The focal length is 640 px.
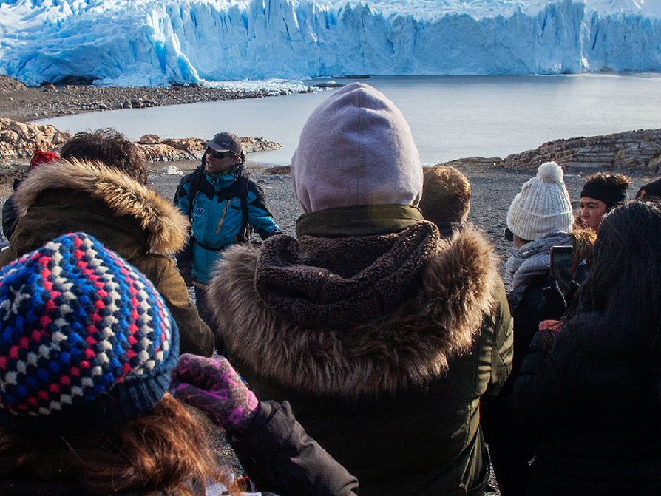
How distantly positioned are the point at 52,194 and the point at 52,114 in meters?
26.9

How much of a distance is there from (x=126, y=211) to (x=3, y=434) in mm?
988

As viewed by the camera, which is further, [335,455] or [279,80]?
[279,80]

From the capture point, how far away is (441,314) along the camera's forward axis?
3.64 ft

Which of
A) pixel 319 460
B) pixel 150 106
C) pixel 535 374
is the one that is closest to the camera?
pixel 319 460

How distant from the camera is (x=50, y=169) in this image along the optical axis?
165 cm

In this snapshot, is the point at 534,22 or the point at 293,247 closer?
the point at 293,247

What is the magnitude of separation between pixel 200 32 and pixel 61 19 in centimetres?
884

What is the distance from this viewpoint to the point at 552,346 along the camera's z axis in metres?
1.43

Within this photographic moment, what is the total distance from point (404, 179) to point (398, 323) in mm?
296

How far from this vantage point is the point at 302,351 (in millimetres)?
1088

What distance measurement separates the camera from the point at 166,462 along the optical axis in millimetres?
726

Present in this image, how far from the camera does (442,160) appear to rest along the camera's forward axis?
17181 mm

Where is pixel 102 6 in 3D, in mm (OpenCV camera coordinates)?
(-14539, -15325, 40453)

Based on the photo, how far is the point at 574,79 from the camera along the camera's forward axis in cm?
5360

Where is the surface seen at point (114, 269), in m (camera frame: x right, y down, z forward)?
(-0.26, 0.03, 0.76)

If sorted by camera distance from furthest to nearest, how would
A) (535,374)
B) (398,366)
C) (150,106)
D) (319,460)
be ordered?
(150,106) → (535,374) → (398,366) → (319,460)

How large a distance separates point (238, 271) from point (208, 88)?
40.5 meters

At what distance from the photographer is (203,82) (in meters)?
41.6

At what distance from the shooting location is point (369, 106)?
49.3 inches

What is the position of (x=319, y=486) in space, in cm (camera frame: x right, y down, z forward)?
(-2, 33, 89)

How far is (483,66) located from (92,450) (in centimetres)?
4609

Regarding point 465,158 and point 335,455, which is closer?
point 335,455
